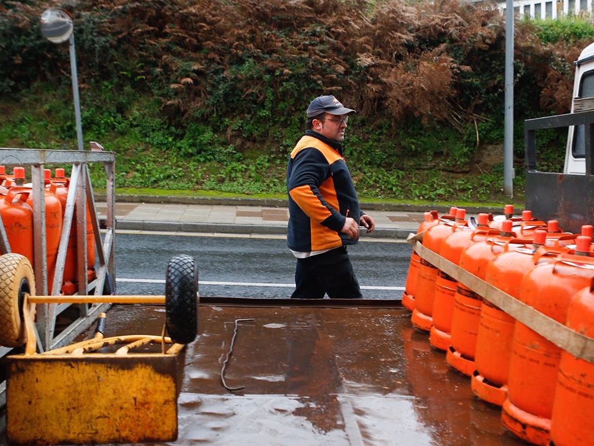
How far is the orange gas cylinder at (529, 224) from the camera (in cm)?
411.3
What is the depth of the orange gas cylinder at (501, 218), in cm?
461.3
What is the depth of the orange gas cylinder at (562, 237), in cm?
368.8
